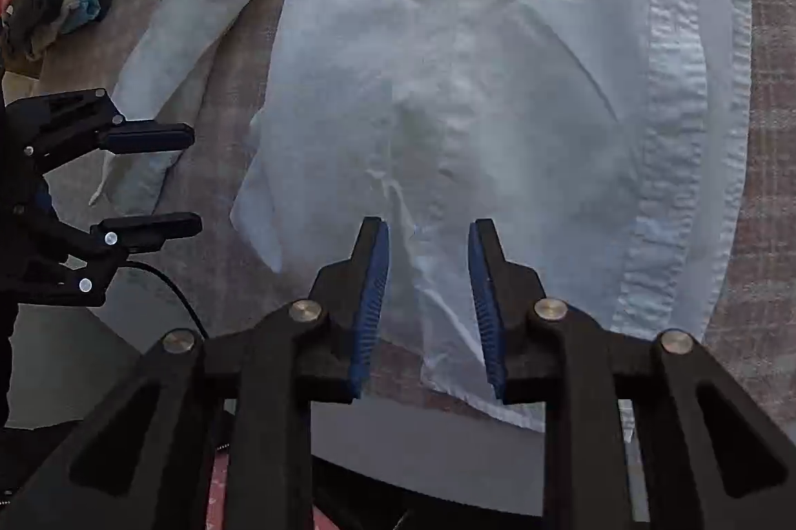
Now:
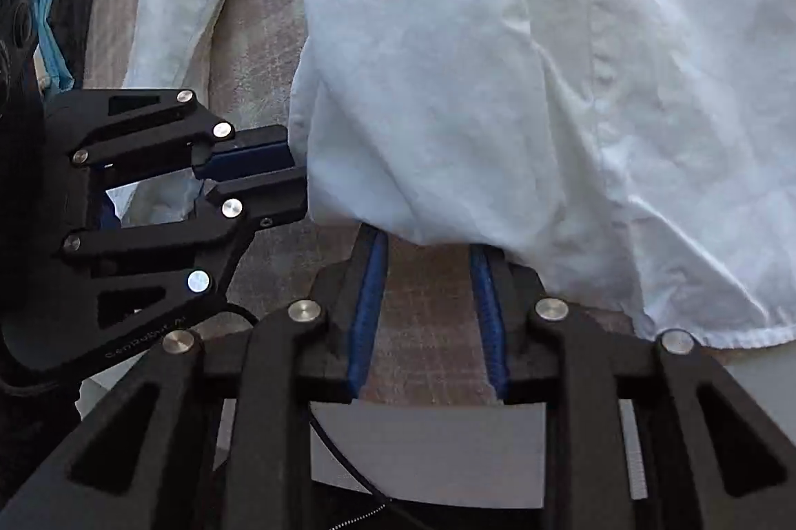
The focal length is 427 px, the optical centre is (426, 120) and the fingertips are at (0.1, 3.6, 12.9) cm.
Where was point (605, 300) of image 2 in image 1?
[411, 344]
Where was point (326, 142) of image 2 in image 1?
[254, 184]
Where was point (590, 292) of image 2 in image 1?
[396, 339]
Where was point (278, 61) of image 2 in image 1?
[260, 88]
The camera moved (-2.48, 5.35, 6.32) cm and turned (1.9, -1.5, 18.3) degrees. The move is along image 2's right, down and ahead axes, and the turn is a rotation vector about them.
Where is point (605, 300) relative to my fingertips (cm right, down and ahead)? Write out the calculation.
In image 1: (411, 344)
Lens distortion: too large to triangulate
Depth by eye ~ 11.2 cm
Right of the camera ~ 5.4 cm
Down from the camera ~ 5.4 cm
From the fingertips = (right, down, depth) - fingertips = (5.4, 5.4, 11.2) - (0.1, 3.6, 12.9) = (5.3, 1.8, -1.7) cm
Between the fingers? no
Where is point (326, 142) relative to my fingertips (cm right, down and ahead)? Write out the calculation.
In image 1: (254, 184)
Lens distortion: too large to triangulate
Depth by eye ~ 12.3 cm
Right of the camera = (x - centre x) * depth / focal length = (326 - 426) * 12.3 / 427 = -2.9 cm
Down from the camera = (y - centre y) * depth / focal length = (142 - 120) * 12.3 / 427 = 0.6 cm
From the fingertips = (right, down, depth) - fingertips = (-2.9, 0.6, 12.3) - (0.1, 3.6, 12.9) = (-3.0, -3.0, -0.6) cm
Between the fingers? no
